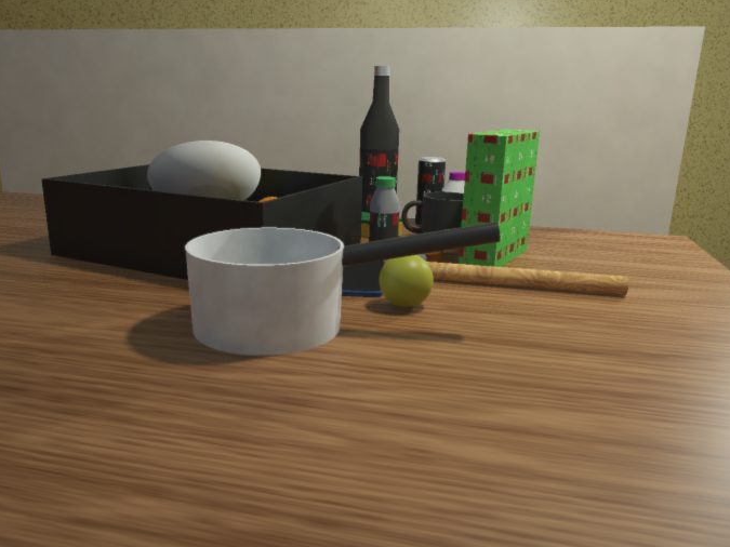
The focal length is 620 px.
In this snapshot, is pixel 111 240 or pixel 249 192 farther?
pixel 249 192

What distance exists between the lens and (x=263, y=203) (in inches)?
30.47

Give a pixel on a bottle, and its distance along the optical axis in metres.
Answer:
[379,138], 1.177 metres

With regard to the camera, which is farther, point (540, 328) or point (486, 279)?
point (486, 279)

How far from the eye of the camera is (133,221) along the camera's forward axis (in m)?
0.871

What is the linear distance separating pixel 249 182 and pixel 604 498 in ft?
2.472

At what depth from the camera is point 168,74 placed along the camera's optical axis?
1.523 metres

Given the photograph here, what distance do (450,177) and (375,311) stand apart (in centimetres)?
50.0

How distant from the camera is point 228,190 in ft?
3.266

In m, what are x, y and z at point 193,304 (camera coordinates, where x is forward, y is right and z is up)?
(0.646, -0.181, -0.032)

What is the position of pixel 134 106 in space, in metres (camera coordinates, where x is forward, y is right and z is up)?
(1.564, -0.587, 0.425)

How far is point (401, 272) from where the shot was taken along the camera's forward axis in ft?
2.419

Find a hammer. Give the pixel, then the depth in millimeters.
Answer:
[529,278], 851 millimeters

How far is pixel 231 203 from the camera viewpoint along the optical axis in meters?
0.792

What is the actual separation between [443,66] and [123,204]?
81.4 centimetres

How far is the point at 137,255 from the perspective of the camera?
884 millimetres

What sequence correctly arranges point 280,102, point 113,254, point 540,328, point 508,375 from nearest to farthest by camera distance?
point 508,375 → point 540,328 → point 113,254 → point 280,102

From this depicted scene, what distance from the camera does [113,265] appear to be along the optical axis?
910 mm

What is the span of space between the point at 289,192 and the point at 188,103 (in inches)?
23.66

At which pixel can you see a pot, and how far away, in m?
(291, 291), 0.608 m
